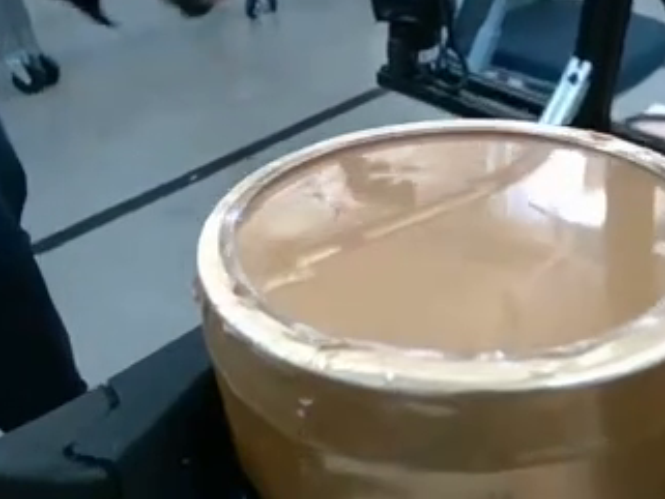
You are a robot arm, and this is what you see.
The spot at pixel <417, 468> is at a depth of 0.06m.
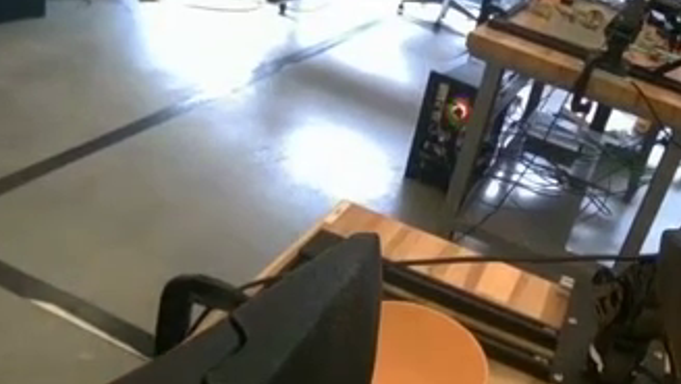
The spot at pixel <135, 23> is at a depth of 3.65m.
